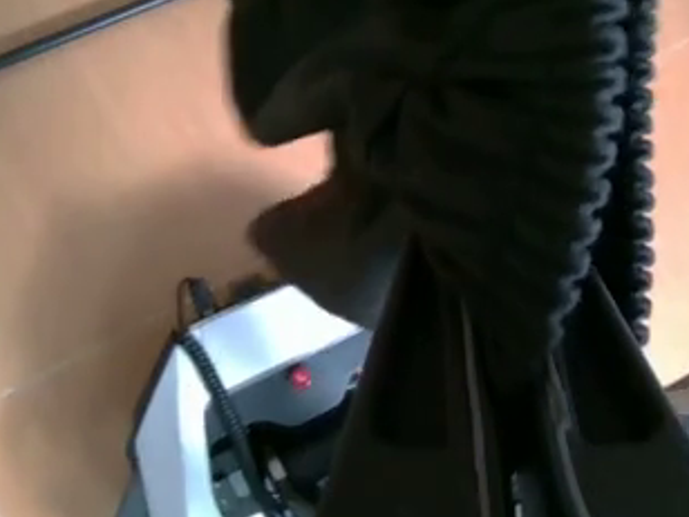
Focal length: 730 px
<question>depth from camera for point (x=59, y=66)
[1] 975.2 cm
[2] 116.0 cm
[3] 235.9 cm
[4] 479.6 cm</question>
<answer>[2] 116.0 cm</answer>
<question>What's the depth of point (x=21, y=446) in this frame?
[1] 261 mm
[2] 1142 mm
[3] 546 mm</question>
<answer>[2] 1142 mm</answer>
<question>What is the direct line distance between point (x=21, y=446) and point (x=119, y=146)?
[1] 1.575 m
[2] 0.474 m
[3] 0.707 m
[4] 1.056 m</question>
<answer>[2] 0.474 m</answer>
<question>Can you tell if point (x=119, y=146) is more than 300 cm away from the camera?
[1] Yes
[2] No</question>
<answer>[2] No</answer>
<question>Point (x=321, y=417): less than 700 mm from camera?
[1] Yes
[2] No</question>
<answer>[2] No</answer>
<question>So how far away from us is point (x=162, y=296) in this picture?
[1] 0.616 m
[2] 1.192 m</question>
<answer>[2] 1.192 m</answer>
